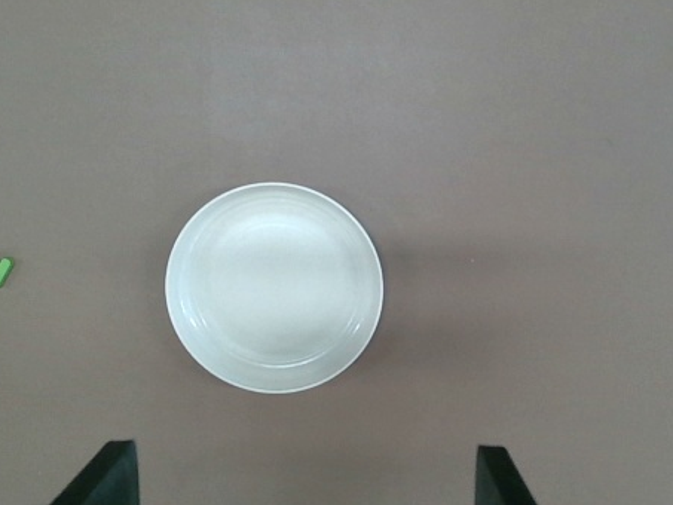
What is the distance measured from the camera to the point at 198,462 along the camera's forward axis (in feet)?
1.912

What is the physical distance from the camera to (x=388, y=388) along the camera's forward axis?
22.42 inches

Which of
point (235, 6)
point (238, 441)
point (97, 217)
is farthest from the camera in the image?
point (238, 441)

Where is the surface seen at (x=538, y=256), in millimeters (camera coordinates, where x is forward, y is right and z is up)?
(547, 194, -4)

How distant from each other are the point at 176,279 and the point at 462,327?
10.85 inches

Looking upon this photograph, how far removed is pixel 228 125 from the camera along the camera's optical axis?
52.4cm

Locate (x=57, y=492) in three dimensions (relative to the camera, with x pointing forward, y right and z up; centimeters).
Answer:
(58.8, -28.4, -24.4)

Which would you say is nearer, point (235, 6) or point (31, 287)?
point (235, 6)

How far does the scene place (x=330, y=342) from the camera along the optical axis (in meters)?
0.553

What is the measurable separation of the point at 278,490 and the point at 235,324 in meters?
0.182

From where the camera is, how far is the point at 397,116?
20.60 inches

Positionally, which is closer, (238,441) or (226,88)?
(226,88)

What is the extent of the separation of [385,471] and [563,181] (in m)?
0.337

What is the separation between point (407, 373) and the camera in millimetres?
567

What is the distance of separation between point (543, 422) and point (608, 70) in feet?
1.136

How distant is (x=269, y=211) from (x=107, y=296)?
0.176 meters

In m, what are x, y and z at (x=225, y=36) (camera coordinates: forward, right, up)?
(0.510, -0.099, 0.192)

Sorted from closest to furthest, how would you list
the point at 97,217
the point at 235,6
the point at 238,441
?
1. the point at 235,6
2. the point at 97,217
3. the point at 238,441

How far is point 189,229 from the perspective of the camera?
0.520 metres

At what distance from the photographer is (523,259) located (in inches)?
21.54

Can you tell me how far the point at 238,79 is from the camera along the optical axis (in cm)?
51.7

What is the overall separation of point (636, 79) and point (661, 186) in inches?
4.08

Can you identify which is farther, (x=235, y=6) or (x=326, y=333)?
(x=326, y=333)
